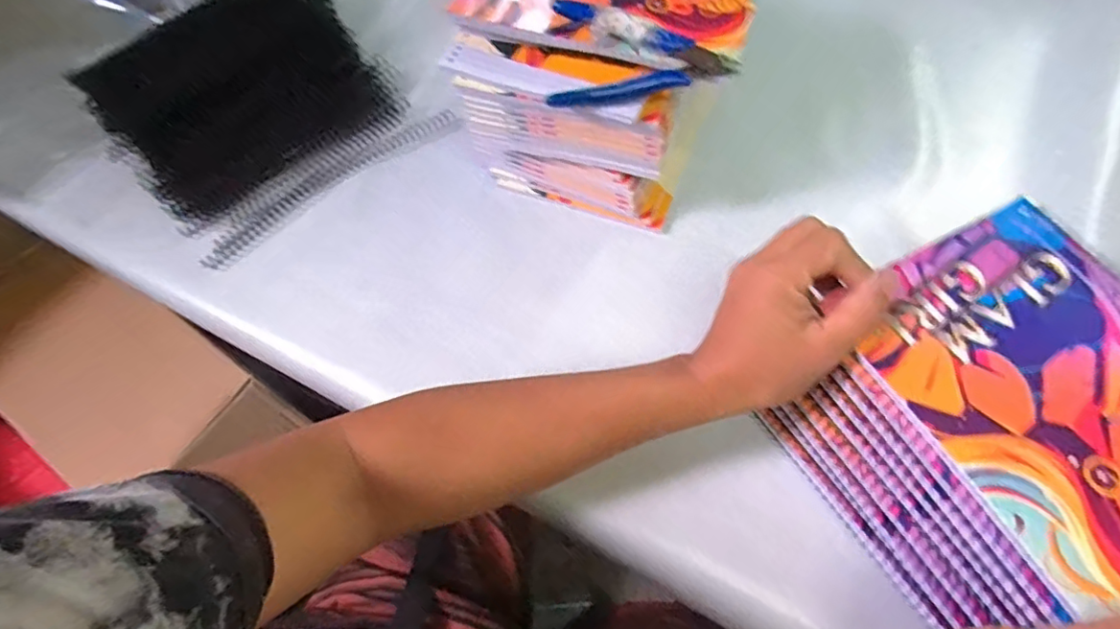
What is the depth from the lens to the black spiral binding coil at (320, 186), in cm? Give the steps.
Opposite edges: (200, 261), (449, 108)
Real size parallel to the image plane ≈ 25.8 cm
Size in pixels = √((449 - 200)² + (261 - 108)²) = 292 px
Focal length ≈ 570 px
Depth = focal length · real size / size in pixels = 570 · 25.8 / 292 = 50.4 cm
